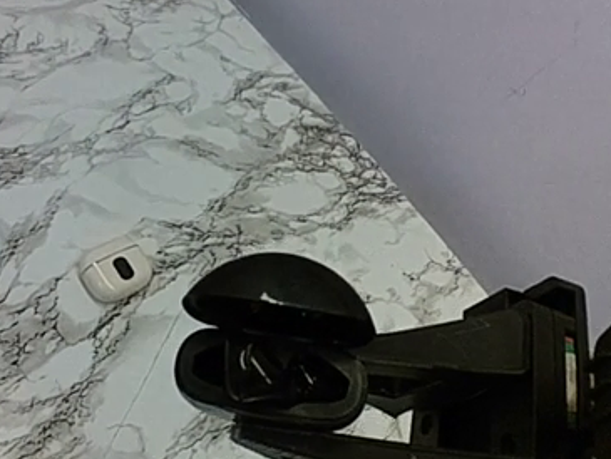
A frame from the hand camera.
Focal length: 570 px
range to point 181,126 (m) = 0.558
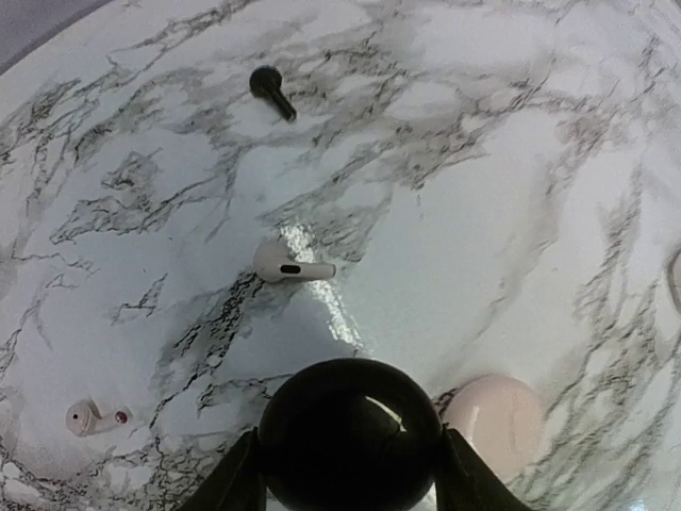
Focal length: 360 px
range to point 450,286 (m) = 0.158
